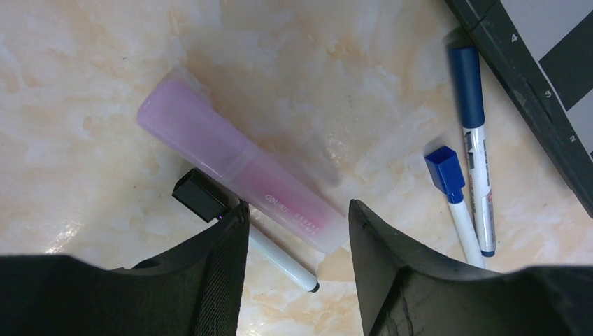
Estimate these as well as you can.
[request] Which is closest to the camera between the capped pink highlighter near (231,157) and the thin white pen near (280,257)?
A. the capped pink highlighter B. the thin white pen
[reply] A
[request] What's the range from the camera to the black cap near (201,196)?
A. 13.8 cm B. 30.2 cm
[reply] A
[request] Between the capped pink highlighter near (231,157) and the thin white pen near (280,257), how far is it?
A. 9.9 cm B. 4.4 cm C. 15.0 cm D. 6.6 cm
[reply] D
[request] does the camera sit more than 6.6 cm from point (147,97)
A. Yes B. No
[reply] A
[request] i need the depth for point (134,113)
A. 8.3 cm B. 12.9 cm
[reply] B
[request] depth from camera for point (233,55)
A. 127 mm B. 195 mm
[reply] A
